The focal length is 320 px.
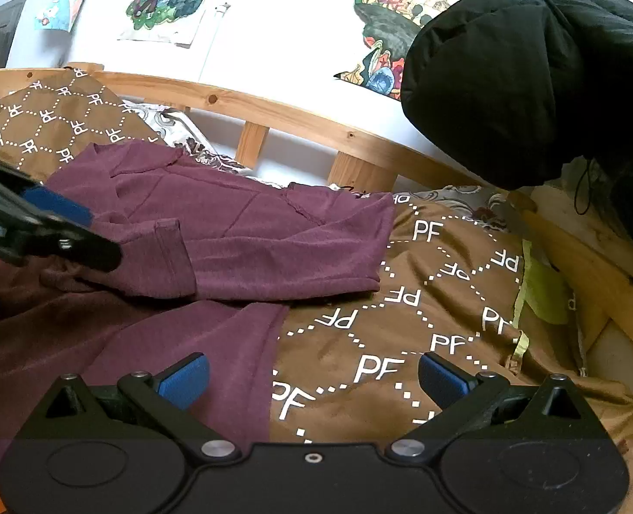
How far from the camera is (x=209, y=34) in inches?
22.94

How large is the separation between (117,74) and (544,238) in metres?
0.942

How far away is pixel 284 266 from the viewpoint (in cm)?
31.0

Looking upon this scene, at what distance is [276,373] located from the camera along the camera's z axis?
0.220 m

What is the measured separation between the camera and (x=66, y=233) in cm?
12.0

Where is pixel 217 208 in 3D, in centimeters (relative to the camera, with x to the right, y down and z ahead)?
(-12.2, -6.1, 38.5)

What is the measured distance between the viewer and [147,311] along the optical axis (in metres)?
0.238

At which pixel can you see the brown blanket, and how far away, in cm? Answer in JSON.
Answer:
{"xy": [440, 282], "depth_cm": 30.3}

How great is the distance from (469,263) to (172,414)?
0.333 meters

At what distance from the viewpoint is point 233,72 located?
24.13 inches

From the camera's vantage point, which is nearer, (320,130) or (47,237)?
(47,237)

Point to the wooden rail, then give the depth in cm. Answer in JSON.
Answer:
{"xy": [293, 117], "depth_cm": 57.0}

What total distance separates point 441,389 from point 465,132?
0.318m

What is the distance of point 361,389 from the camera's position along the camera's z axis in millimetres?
210

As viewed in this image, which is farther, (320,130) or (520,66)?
(320,130)

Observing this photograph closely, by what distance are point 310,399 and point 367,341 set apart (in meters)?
0.076

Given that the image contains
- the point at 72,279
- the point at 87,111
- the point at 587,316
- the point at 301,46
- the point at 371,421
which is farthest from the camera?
the point at 301,46

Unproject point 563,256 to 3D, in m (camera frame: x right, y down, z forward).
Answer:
(0.356, -0.007, 0.367)

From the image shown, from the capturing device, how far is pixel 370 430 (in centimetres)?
17.8
